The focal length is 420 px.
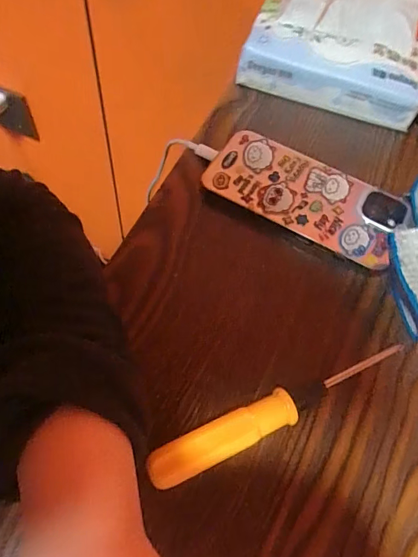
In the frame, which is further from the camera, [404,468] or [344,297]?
[344,297]

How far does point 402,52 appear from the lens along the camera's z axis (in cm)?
32.8

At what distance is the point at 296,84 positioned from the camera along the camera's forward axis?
0.339 m

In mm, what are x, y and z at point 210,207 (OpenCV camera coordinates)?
(1, -51, 300)

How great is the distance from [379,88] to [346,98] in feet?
0.083

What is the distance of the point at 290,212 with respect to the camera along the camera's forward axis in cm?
29.2

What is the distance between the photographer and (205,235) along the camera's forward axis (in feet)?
0.956

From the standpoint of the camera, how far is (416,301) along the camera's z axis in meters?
0.248

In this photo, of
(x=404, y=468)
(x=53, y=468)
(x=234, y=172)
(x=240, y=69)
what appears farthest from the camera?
(x=240, y=69)

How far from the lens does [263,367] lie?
9.82 inches

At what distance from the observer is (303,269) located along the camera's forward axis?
0.921 ft

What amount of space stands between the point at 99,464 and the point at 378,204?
25.3cm

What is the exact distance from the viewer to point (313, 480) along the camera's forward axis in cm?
22.4

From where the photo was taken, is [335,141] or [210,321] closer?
[210,321]

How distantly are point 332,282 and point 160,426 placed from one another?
143 mm

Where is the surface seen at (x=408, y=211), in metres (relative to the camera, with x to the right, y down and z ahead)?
(0.143, -0.048, 0.302)

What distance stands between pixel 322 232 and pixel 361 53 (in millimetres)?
151

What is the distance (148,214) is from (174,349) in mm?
96

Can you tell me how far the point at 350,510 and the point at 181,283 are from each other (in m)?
0.158

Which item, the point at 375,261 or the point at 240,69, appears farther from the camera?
the point at 240,69

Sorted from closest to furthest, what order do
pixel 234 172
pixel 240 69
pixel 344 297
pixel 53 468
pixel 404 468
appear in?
pixel 53 468 → pixel 404 468 → pixel 344 297 → pixel 234 172 → pixel 240 69

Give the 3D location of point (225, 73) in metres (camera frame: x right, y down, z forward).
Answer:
(0.012, -0.154, 0.316)

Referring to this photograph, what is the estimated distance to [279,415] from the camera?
224 mm
